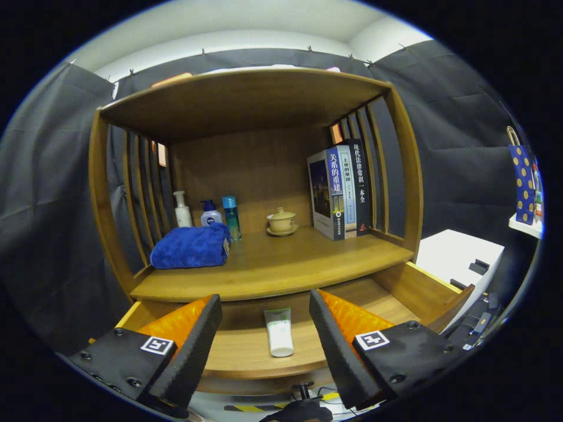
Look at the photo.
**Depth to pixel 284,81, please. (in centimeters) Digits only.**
28.6

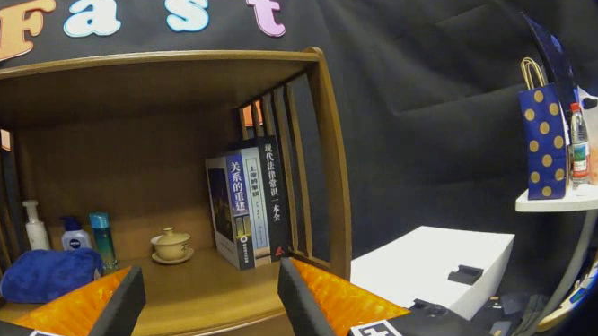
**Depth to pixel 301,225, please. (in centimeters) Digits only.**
52.8

